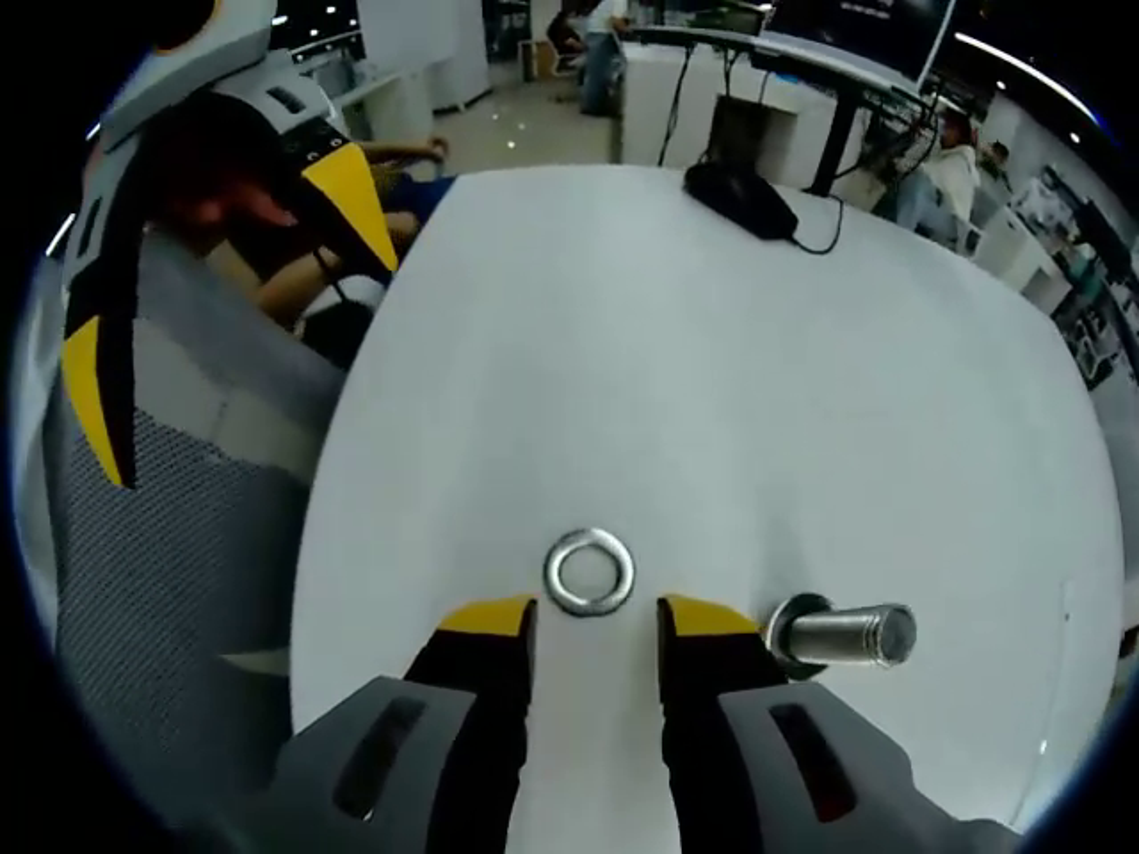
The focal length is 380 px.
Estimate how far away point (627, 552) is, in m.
0.143
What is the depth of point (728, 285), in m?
0.216
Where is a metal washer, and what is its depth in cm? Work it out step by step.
Position in the image: (591, 538)
Opposite edges: (545, 572), (634, 572)
Size in pixels = 634 - 545 = 89 px
True size ≈ 3.5 cm
Distance = focal length × true size / size in pixels = 380 × 3.5 / 89 = 14.9 cm
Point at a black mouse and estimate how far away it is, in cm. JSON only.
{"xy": [737, 194], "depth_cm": 23.9}
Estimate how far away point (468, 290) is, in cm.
21.9
